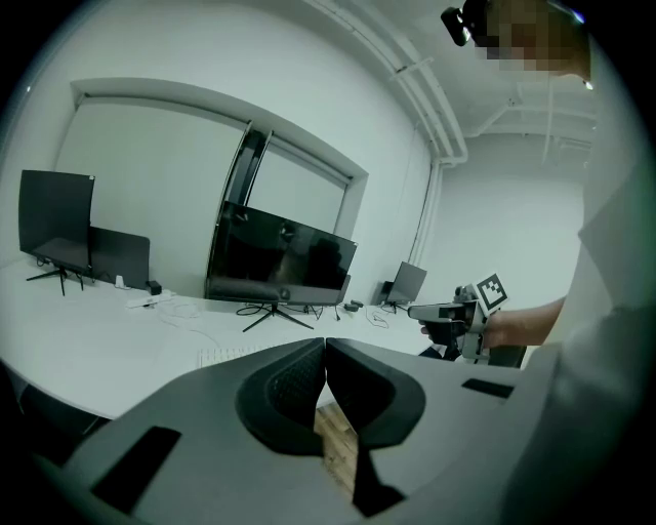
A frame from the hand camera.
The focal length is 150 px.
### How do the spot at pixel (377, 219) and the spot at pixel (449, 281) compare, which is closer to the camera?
the spot at pixel (377, 219)

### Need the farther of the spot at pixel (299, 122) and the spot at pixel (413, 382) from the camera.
the spot at pixel (299, 122)

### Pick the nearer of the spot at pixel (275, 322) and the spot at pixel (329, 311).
the spot at pixel (275, 322)

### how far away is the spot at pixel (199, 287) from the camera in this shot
759 millimetres

